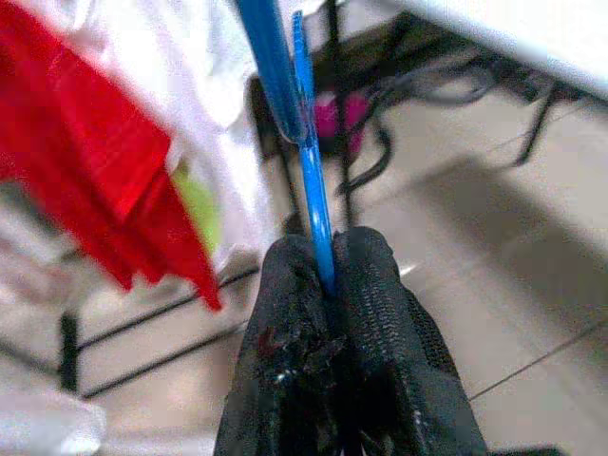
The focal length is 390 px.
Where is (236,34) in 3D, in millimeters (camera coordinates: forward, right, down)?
(365, -66, -183)

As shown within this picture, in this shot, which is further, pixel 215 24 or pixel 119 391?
pixel 119 391

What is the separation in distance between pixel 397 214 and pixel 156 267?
0.63m

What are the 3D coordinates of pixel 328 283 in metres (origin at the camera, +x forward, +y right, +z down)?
(0.077, 0.005, 0.012)

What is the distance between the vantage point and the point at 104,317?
3.107 ft

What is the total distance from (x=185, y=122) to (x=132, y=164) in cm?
7.7

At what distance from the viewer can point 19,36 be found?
33.7 centimetres

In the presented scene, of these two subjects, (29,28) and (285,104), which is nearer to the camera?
(285,104)

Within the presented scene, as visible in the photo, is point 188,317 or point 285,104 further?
point 188,317

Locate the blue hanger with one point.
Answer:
(285, 86)

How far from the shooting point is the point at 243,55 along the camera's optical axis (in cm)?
38.0

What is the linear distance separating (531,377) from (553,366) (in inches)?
2.10

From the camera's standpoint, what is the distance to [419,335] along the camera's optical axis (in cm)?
6.3

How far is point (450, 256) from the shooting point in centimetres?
90.7

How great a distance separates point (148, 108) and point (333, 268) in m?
0.40

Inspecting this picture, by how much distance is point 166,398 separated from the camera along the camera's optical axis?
0.81m

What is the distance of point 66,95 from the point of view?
1.213 feet

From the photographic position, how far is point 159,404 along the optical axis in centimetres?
80.1
